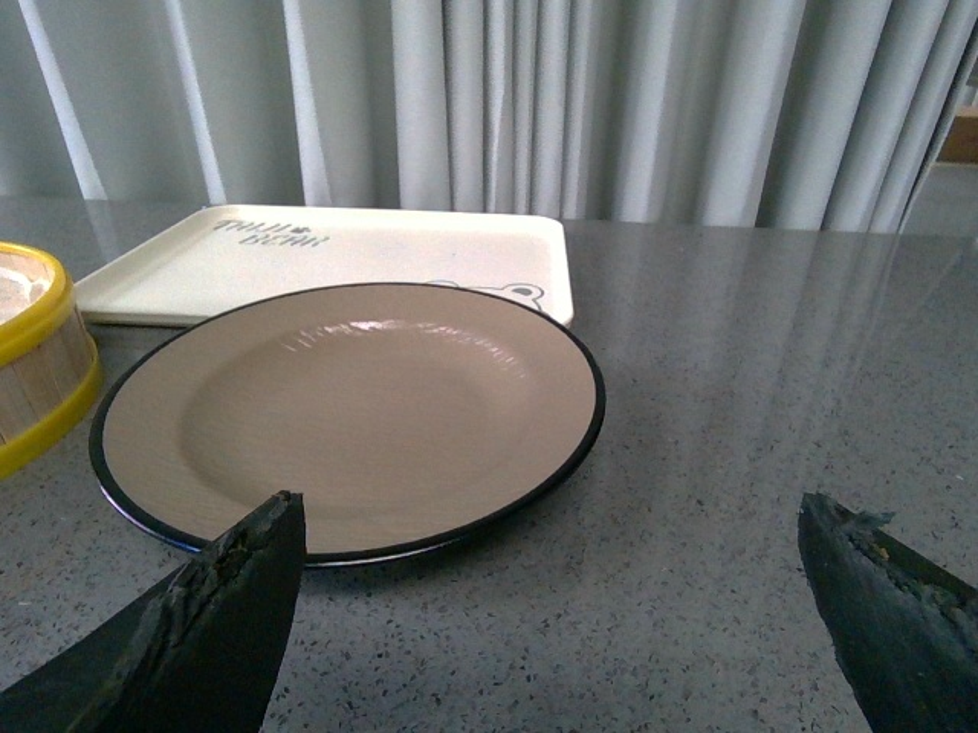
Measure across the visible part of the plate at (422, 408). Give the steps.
Real size ≈ 21.0 cm
Edge pixels: (91, 446), (604, 403)
Apparent size = √((604 - 91)² + (446 - 403)²) = 515 px
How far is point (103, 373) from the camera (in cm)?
37.6
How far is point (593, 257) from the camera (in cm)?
58.6
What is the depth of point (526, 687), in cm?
20.4
